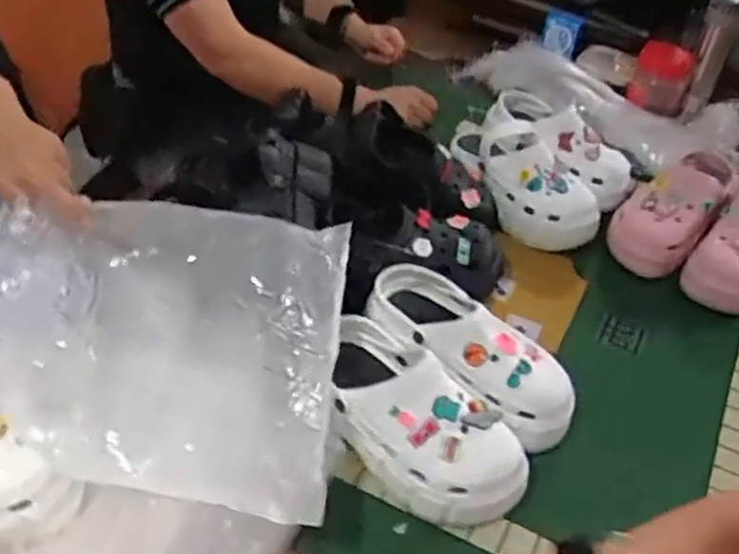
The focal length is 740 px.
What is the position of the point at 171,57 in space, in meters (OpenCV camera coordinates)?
(-0.343, -0.384, 1.329)

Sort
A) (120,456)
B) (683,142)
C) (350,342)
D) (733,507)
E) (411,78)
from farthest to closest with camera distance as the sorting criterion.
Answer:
(411,78) → (683,142) → (350,342) → (120,456) → (733,507)

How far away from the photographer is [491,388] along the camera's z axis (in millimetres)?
761

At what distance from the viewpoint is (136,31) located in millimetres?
1303

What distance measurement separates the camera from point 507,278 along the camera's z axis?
1000 mm

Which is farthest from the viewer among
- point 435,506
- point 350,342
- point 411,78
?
point 411,78

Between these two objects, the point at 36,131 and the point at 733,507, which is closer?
the point at 733,507

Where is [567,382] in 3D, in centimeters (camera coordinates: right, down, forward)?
(21.4, 11.4, 78.7)

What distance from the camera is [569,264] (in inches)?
41.43

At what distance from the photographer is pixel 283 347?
69.7 cm

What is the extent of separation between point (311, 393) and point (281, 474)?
0.078m

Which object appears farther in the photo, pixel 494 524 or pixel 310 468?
pixel 494 524

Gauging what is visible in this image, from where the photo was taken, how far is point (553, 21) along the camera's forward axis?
1501mm

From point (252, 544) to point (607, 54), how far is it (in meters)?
1.229

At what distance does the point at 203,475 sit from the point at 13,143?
0.370m

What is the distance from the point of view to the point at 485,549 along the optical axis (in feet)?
2.331

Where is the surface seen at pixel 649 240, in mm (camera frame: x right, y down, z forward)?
(390, -51, 1010)

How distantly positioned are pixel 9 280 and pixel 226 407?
0.205 meters

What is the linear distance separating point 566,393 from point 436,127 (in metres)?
0.674

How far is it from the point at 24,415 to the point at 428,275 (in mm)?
443

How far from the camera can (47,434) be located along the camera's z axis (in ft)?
1.987

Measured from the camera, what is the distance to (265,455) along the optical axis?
643 mm

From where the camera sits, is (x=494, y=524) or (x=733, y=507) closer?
(x=733, y=507)
